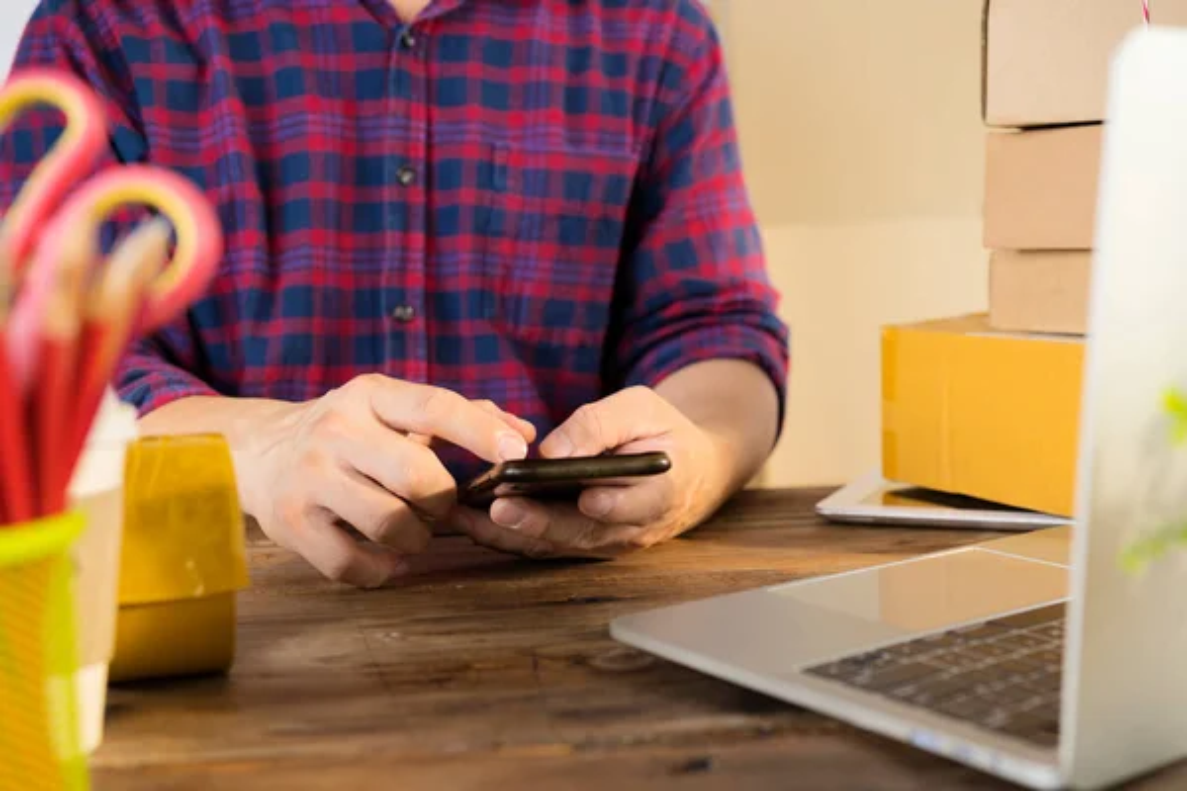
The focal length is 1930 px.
the laptop keyboard at column 974, row 673 camera range = 806 millimeters
the tablet at column 924, row 509/the yellow tape roll at column 179, row 560 farther from lens = The tablet
the yellow tape roll at column 179, row 560 physical width = 55 millimeters
the yellow tape roll at column 179, row 560 tip-to-tip length = 107 millimeters
camera depth of the pencil at column 58, row 380 = 631 millimeters
